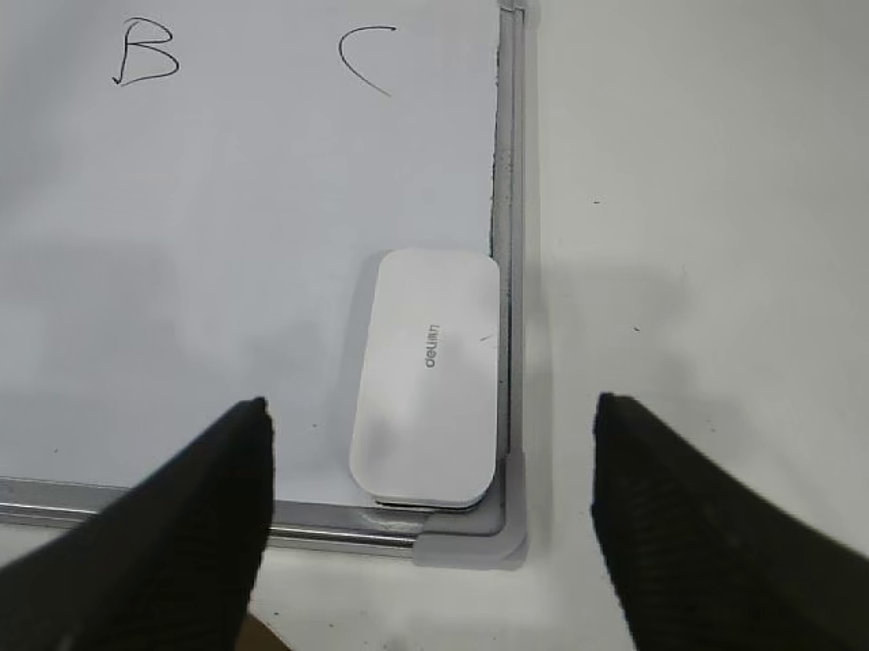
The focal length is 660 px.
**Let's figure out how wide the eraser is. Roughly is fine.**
Close to 0.06 m.

